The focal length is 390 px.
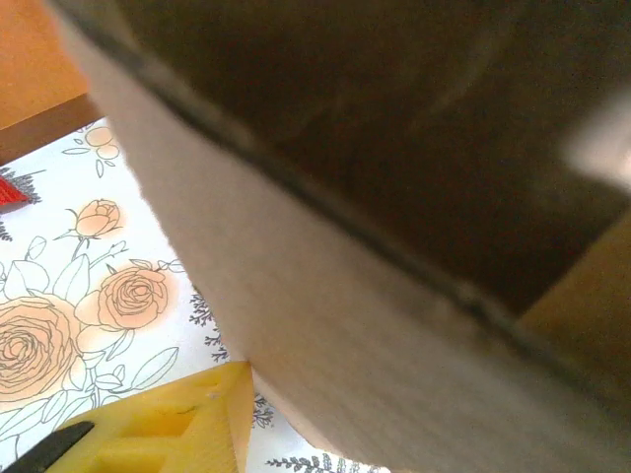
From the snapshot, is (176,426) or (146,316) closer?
(176,426)

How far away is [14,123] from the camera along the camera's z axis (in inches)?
6.24

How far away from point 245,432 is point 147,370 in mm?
77

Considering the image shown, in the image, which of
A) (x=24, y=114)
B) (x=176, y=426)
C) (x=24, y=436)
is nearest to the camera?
(x=176, y=426)

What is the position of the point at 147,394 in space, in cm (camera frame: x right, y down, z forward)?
(-3.3, 3.0, 7.3)

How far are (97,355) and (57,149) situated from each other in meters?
0.10

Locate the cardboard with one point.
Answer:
(375, 325)

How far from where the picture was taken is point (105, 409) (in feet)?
0.23

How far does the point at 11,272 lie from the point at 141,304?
0.168 feet

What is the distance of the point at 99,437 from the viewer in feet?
0.20

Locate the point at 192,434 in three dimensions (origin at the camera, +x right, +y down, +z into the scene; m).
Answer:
(-0.020, 0.031, 0.061)

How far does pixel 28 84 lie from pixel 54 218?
6.1 centimetres

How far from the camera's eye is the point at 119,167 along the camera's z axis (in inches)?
7.05

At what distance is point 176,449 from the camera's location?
2.24 inches

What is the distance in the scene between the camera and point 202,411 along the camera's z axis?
0.222ft

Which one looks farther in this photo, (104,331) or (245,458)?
(104,331)

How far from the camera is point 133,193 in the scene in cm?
17.6

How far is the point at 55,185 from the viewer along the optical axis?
0.17 m
